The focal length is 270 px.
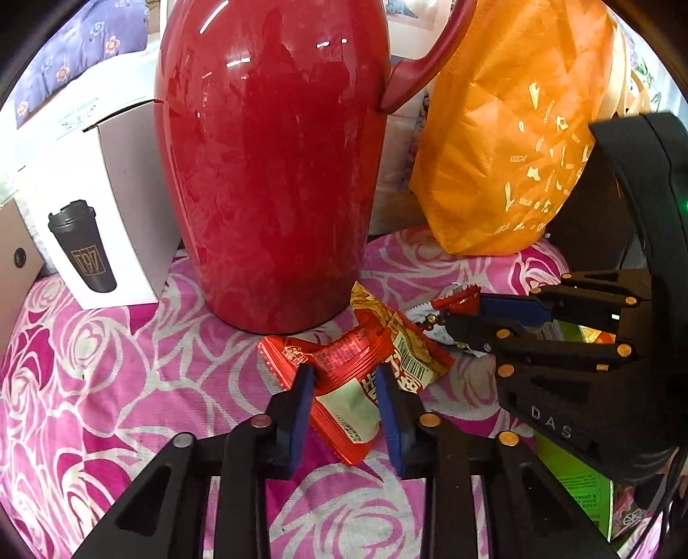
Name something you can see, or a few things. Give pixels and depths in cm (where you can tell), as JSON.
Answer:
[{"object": "green snack box", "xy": [572, 482]}, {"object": "red thermos jug", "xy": [267, 172], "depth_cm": 10.7}, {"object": "cup", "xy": [87, 247]}, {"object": "red biscuit packet", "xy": [344, 379], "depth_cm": 12.2}]

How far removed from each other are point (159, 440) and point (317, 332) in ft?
0.423

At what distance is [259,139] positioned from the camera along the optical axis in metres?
0.094

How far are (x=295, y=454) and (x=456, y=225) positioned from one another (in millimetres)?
165

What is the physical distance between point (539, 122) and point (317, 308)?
0.715ft

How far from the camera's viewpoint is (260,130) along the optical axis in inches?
3.59

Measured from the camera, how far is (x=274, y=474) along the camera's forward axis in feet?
0.209

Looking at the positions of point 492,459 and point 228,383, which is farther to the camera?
point 228,383

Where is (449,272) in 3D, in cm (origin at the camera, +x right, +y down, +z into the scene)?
(9.1, -2.6, 22.0)

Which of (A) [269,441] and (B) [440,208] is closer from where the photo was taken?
(A) [269,441]

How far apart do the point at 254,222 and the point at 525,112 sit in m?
0.187

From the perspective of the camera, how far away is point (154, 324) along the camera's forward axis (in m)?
0.157

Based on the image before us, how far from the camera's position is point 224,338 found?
0.164 metres

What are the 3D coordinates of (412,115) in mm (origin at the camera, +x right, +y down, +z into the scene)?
(60, -166, 188)

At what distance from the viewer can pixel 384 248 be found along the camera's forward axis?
23.5cm

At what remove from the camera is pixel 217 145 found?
3.54 inches

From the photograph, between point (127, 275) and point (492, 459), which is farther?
point (127, 275)

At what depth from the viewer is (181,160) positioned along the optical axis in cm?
9.4
